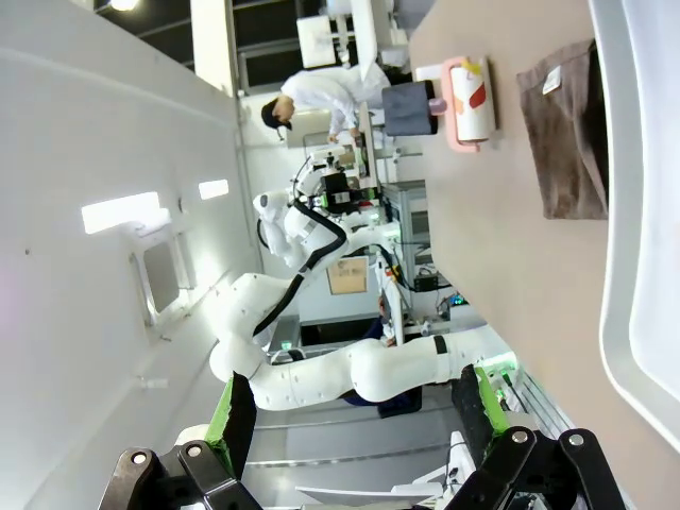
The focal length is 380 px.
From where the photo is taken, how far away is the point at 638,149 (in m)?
0.221

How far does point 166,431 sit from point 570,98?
10.141 feet

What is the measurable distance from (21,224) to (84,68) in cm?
124.7

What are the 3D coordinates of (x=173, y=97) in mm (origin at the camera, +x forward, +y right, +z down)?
(3529, -1736, -1715)

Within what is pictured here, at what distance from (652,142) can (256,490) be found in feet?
12.827

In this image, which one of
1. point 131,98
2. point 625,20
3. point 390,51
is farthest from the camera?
point 131,98

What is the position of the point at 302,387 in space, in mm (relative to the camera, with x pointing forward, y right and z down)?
(859, -88, 288)

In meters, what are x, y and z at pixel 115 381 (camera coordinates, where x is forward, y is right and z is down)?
(2.111, -1.443, 0.768)

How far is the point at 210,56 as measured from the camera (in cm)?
535.9

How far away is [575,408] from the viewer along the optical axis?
367 millimetres

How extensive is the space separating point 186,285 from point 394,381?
308.0 cm

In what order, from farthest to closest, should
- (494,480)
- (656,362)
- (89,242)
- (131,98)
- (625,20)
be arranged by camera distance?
(131,98) → (89,242) → (656,362) → (625,20) → (494,480)

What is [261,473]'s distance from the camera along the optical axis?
11.214 ft

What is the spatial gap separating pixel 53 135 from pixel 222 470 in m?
2.471

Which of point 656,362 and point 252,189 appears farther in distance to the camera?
point 252,189

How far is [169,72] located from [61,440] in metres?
3.513

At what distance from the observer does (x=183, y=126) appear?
3.756 metres

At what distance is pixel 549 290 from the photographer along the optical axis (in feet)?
1.382

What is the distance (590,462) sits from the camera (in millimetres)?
74

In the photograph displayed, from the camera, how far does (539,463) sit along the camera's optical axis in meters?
0.081

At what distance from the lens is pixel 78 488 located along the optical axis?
146.6 centimetres

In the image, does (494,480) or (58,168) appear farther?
(58,168)

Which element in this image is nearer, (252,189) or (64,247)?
(64,247)
